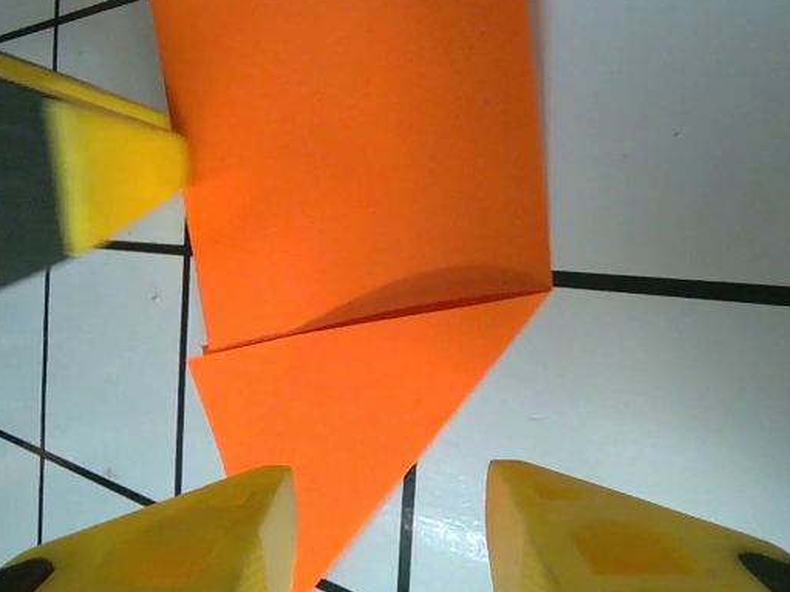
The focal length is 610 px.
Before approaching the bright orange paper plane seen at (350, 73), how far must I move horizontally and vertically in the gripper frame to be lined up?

9 mm left, then 46 mm up

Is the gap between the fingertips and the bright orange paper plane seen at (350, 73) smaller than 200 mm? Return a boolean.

true

